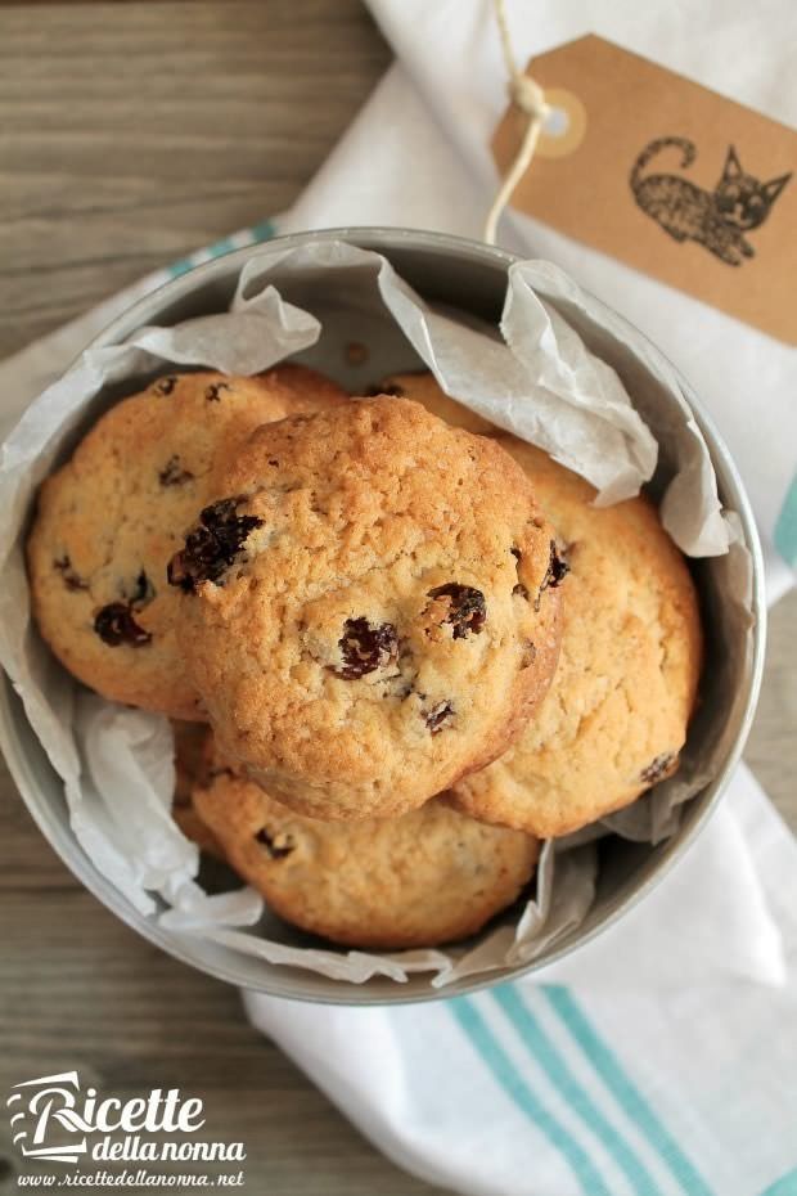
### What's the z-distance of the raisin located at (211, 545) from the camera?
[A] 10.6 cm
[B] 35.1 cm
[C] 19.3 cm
B

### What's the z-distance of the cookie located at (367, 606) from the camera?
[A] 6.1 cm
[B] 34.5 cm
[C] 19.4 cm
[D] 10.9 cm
B

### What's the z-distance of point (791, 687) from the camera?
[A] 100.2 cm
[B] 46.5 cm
B

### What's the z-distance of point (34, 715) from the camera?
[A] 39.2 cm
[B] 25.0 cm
A

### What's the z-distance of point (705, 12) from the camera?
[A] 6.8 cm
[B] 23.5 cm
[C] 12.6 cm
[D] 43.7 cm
D

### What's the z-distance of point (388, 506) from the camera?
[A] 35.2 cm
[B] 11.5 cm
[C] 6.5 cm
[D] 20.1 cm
A

